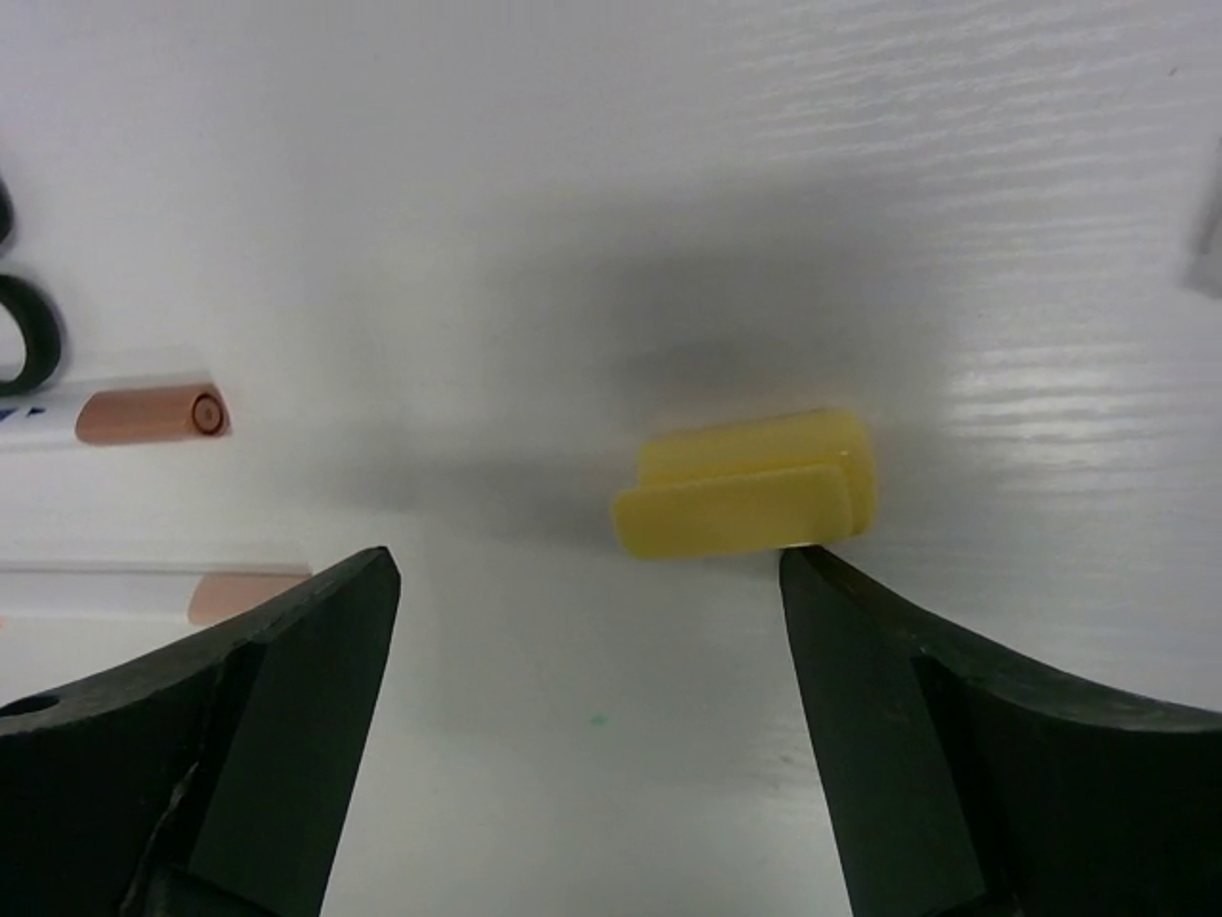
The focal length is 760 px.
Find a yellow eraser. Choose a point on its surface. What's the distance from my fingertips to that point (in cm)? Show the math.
Where the fingertips would meet: pixel (588, 562), depth ≈ 14.9 cm
Yellow eraser: pixel (783, 482), depth ≈ 13.2 cm
Ahead = object depth − fingertip depth = 13.2 − 14.9 = -1.7 cm
Right of the fingertips ≈ 3.5 cm
Down from the fingertips ≈ -1.6 cm
Straight-line distance = √(ahead² + right² + down²) = √((-1.7)² + 3.5² + (-1.6)²) = 4.2 cm
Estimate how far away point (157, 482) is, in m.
0.182
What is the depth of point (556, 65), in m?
0.124
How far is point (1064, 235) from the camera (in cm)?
11.9
